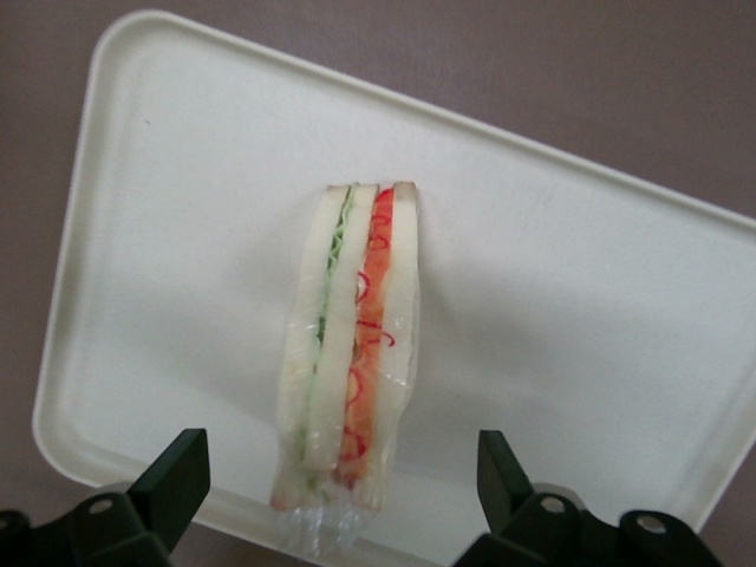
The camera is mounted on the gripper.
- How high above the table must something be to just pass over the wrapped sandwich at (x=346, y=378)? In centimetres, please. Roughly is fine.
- 10 centimetres.
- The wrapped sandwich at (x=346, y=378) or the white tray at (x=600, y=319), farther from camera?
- The white tray.
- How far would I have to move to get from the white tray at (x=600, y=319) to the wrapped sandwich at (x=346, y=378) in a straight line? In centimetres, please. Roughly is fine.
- 15 centimetres.
